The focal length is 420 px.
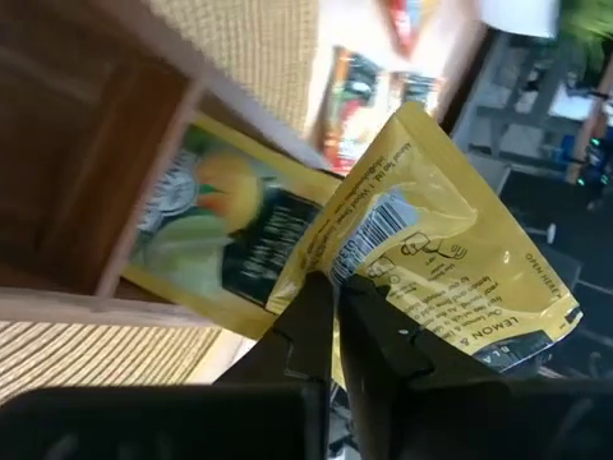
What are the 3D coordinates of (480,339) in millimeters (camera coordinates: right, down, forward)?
(51, 32, 123)

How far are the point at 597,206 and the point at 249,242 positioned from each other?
427.9cm

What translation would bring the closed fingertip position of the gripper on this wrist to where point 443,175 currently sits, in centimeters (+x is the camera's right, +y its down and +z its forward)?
(2.8, -3.3, 0.5)

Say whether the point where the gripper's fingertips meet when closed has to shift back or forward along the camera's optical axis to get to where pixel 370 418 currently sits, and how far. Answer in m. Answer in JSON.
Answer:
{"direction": "back", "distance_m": 0.034}

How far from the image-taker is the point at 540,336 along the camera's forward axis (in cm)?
12.2

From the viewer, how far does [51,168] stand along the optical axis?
0.421ft

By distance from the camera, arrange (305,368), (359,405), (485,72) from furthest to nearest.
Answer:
(485,72), (359,405), (305,368)

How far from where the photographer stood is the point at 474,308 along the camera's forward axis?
12.1 centimetres

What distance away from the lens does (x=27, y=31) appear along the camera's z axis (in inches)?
4.40

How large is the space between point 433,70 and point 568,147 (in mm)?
3396

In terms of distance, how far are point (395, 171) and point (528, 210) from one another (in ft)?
13.96

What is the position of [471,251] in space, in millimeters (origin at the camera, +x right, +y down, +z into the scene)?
(47, 6, 118)

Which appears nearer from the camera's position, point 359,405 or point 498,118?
point 359,405

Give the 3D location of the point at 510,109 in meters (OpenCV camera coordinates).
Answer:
(1.521, -0.901, 3.102)

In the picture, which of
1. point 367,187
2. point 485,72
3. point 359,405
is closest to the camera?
point 359,405

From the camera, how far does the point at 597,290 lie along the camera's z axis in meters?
3.49

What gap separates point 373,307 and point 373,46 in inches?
9.14

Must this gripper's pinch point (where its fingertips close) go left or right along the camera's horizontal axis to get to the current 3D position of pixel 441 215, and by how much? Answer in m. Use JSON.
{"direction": "right", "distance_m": 0.028}

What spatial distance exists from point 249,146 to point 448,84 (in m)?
0.31

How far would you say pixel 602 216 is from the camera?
3.56m

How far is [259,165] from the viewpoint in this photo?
15.1cm

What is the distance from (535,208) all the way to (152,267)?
4269 mm

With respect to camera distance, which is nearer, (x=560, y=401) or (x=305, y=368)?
(x=560, y=401)

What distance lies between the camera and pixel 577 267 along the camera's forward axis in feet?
11.78

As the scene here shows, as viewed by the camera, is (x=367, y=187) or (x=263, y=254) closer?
(x=367, y=187)

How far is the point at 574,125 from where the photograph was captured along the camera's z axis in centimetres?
300.3

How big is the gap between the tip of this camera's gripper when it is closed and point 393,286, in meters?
0.02
